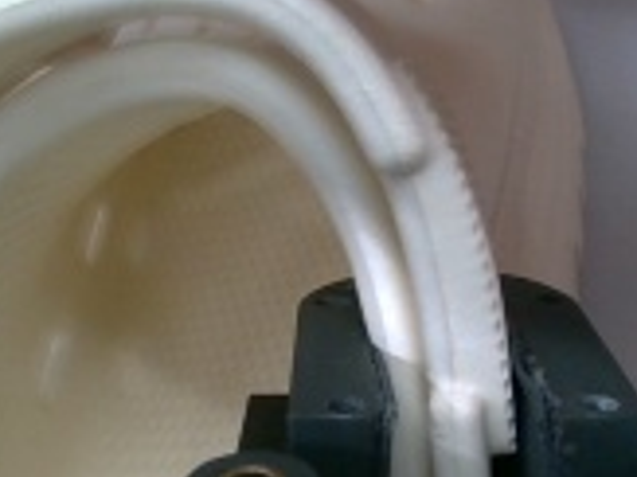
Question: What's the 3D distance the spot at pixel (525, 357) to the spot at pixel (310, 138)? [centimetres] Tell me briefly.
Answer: Around 3.2cm.

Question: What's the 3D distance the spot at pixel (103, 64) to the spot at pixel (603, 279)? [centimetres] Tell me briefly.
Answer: Around 11.7cm.

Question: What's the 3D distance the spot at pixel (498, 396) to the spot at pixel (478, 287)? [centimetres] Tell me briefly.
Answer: Around 1.1cm.

